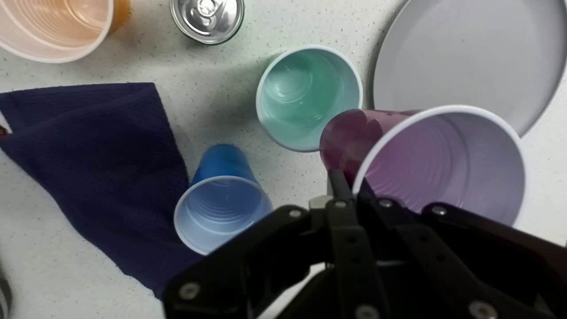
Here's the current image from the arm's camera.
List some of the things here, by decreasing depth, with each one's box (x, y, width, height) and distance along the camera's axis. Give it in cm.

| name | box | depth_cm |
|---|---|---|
| gray plate | [373, 0, 194, 136] | 40.8 |
| green plastic cup | [256, 45, 106, 107] | 37.4 |
| navy blue cloth | [0, 83, 200, 215] | 35.9 |
| blue plastic cup | [174, 144, 98, 111] | 35.0 |
| orange plastic cup | [0, 0, 130, 63] | 26.5 |
| silver metal can | [171, 0, 74, 45] | 24.7 |

